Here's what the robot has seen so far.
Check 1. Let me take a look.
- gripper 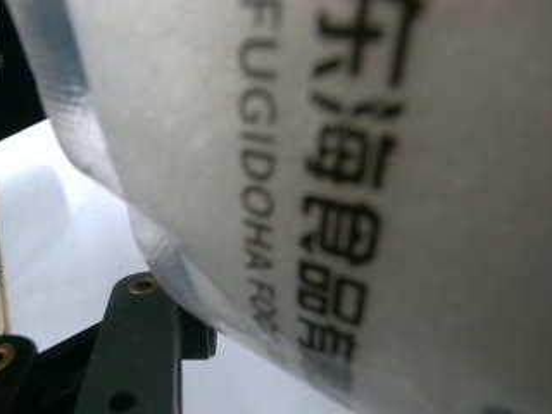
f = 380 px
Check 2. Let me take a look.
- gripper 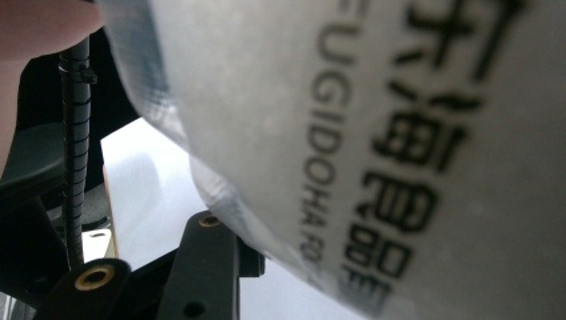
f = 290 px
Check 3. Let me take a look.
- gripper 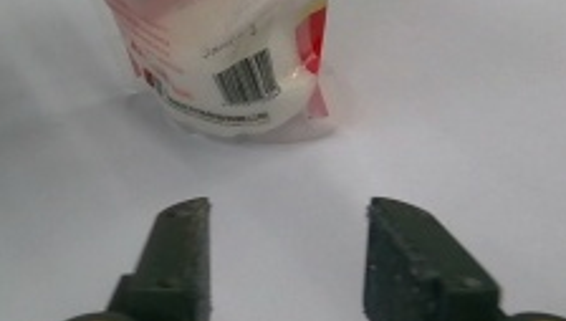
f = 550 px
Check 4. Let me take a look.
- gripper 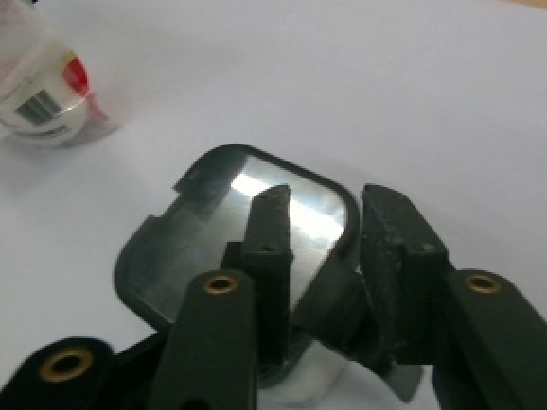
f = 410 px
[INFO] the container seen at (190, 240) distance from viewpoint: 6 inches
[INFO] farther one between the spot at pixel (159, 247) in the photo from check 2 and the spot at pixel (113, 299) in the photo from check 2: the spot at pixel (159, 247) in the photo from check 2
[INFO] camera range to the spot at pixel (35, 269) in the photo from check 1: 10 inches
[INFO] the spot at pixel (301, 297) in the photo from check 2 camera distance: 8 inches
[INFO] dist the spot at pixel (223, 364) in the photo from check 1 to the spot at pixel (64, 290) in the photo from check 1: 5 inches
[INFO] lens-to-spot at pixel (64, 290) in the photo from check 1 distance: 9 inches
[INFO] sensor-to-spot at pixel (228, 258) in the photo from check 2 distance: 3 inches
